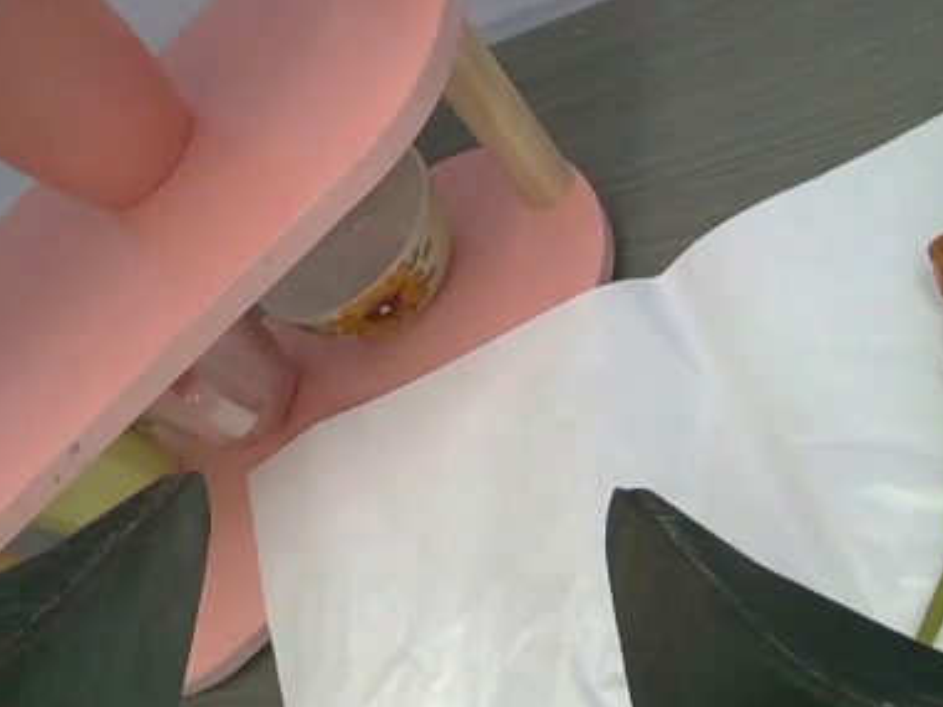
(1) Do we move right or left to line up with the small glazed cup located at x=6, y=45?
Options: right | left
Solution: left
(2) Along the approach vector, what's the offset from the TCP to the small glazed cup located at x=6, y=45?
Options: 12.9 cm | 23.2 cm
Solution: 23.2 cm
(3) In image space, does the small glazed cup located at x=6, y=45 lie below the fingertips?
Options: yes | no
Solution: no
